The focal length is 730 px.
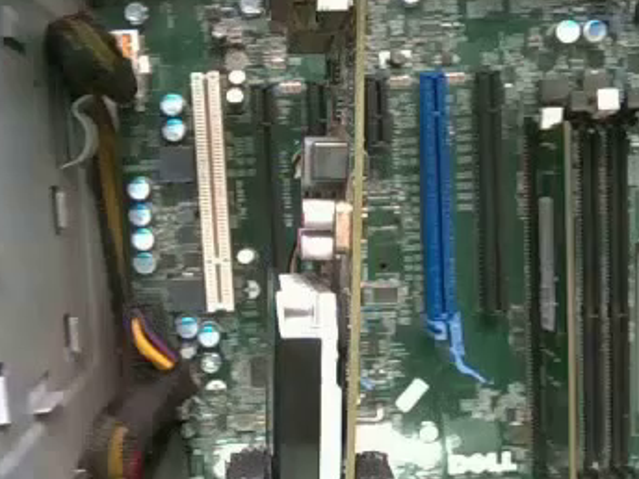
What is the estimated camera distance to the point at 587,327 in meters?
0.29

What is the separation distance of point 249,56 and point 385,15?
0.176 ft

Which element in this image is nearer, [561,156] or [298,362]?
[298,362]

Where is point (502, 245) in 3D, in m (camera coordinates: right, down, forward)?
(0.070, 0.003, 0.288)

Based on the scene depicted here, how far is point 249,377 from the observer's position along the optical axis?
0.941 ft

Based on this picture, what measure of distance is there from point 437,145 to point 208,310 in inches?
4.26

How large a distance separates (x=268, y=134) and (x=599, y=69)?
0.422 ft

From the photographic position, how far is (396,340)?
288mm

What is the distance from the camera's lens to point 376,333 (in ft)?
0.94

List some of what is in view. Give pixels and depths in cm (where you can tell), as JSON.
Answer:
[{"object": "gpu", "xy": [333, 353]}, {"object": "motherboard", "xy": [515, 39], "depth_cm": 28.4}]

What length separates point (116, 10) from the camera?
0.895 ft

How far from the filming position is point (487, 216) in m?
0.29

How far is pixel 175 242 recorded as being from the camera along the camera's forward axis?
28.1 centimetres

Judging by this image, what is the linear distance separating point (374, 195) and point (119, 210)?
0.10 m

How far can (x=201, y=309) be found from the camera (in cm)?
28.3

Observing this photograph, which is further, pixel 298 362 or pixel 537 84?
pixel 537 84

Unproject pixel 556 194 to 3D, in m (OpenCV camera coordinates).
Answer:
(0.091, -0.017, 0.288)
